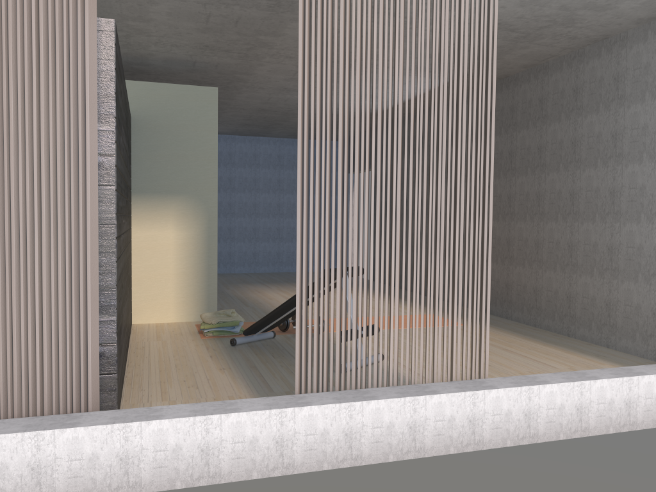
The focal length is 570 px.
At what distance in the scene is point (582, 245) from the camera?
538cm

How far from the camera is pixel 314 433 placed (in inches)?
104

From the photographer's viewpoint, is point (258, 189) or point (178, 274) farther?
point (258, 189)

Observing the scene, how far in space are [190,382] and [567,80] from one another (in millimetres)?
4481

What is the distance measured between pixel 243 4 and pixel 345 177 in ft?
7.52

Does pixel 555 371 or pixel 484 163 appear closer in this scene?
pixel 484 163

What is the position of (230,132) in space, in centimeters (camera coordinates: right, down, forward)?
(-190, -220, 1104)

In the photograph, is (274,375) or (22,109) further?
(274,375)

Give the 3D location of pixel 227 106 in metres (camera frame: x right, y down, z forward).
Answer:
(-1.49, -2.06, 8.37)

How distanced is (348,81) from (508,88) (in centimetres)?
424

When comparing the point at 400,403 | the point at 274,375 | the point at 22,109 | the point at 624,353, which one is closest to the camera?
the point at 22,109

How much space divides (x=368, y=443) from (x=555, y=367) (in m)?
2.29

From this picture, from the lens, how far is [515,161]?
6351mm

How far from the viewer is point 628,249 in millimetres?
4857

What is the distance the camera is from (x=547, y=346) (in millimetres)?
5101

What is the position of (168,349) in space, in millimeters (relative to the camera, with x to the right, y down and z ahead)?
(-1352, 878, 4824)

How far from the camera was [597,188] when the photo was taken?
519 centimetres

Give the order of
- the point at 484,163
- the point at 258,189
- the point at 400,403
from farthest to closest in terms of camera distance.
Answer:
the point at 258,189 → the point at 484,163 → the point at 400,403

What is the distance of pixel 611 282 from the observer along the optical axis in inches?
198

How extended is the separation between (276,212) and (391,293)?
8906 mm

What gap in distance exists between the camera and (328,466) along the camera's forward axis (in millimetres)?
2661

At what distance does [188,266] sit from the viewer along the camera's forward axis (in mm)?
6078

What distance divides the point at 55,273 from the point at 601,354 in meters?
4.31
